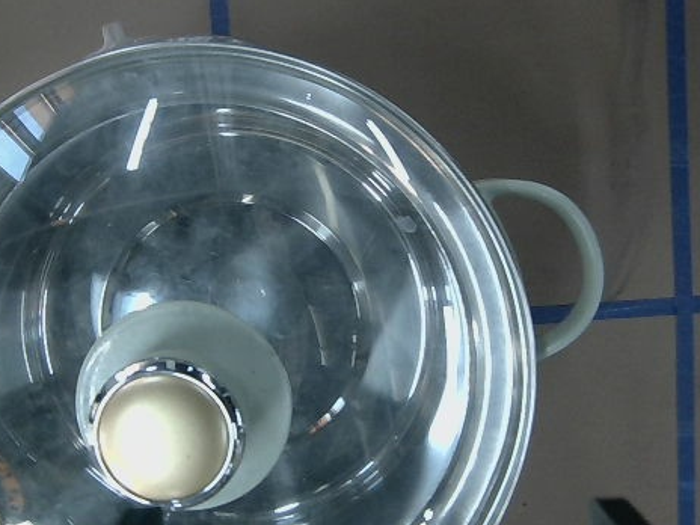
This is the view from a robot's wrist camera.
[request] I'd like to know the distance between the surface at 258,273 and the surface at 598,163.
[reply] About 194mm
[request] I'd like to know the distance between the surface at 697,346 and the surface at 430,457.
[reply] About 195mm
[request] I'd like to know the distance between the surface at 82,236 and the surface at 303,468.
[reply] About 155mm
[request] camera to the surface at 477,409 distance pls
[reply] About 269mm
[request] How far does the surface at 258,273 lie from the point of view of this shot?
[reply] About 342mm
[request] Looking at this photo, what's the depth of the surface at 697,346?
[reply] About 395mm
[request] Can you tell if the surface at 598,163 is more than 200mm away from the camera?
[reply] Yes
